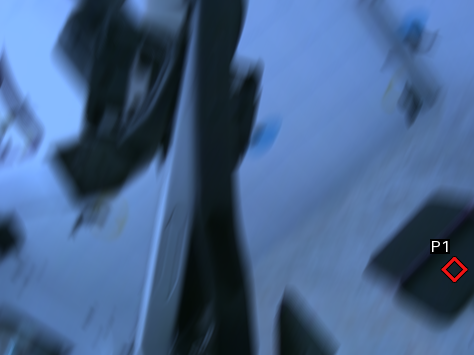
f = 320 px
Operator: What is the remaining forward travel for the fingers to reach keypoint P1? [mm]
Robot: 209 mm.
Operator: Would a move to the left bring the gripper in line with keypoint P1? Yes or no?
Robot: No.
